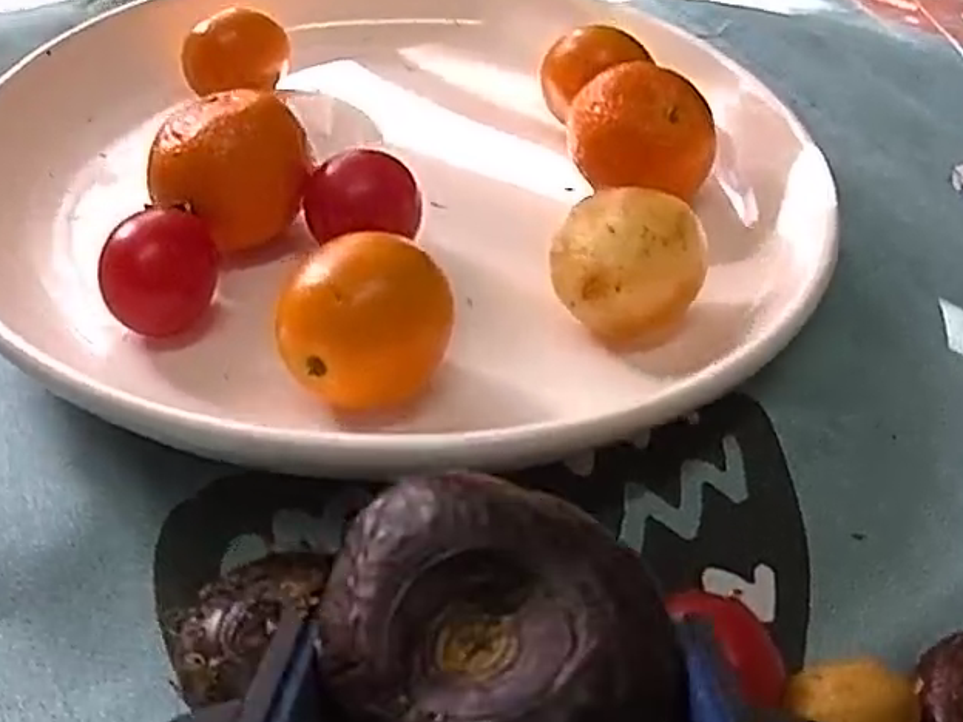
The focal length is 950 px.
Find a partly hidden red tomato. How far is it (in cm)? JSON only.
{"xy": [162, 258], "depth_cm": 21.2}
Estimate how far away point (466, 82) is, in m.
0.337
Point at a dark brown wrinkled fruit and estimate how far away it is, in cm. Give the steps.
Location: (496, 641)
Endpoints: (318, 653), (679, 653)
Size in the image = 679 - 318 = 361 px
True size ≈ 4.4 cm
Distance from the camera = focal length · true size / size in the image = 950 · 4.4 / 361 = 11.6 cm
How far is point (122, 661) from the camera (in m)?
0.172
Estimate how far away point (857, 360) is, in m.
0.249
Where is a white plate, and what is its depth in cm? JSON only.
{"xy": [411, 56], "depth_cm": 34.6}
